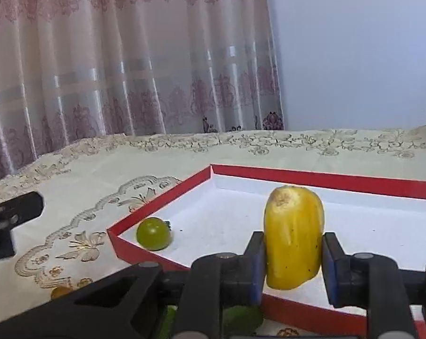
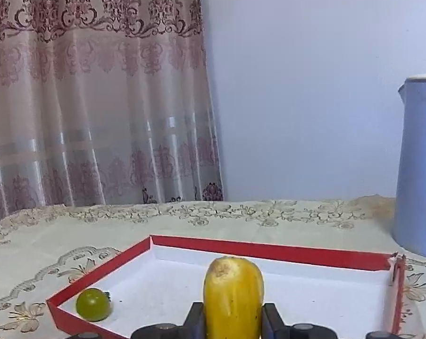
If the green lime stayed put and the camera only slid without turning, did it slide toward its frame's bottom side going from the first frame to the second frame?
no
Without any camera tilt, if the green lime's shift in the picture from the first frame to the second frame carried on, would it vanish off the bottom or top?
bottom
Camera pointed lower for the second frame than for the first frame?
no
